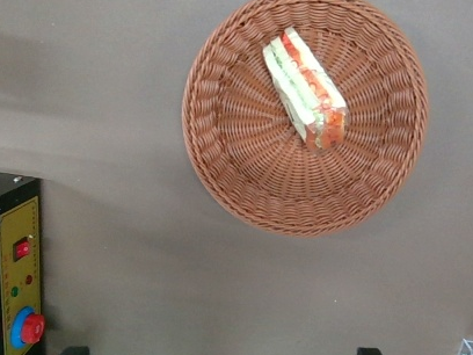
Grasp planning: width of the basket near 253,162? Give it in inches. Just the number.
Answer: 11.5
I'd like the distance from the camera to the basket near 253,162. Give it in inches. Just the number.
Answer: 23.5
